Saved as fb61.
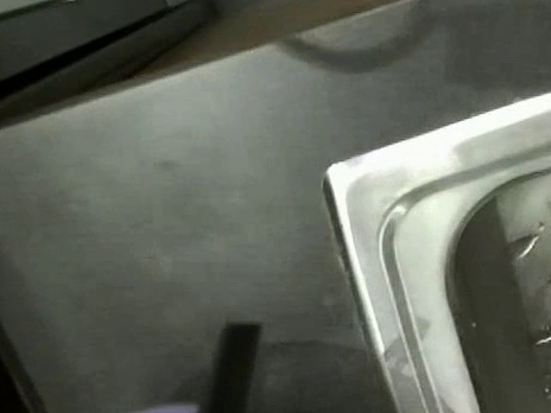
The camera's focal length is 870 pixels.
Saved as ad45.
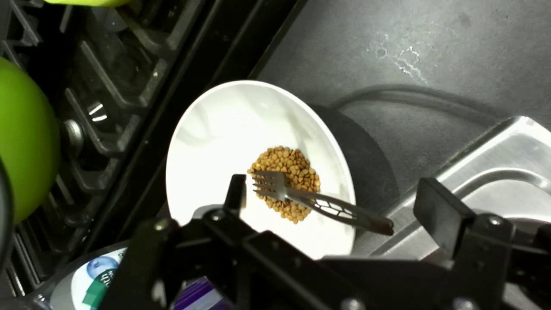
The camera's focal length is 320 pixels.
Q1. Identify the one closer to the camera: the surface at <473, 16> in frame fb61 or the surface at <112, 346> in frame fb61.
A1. the surface at <473, 16> in frame fb61

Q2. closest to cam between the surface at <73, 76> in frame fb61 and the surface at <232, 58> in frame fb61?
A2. the surface at <232, 58> in frame fb61

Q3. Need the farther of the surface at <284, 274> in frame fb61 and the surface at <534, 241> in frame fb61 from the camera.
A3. the surface at <534, 241> in frame fb61

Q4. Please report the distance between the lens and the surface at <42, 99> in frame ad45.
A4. 30.0 centimetres

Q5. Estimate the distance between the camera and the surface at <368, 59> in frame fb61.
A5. 38.3 centimetres

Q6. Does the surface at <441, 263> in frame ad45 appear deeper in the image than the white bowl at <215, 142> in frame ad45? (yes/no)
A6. no

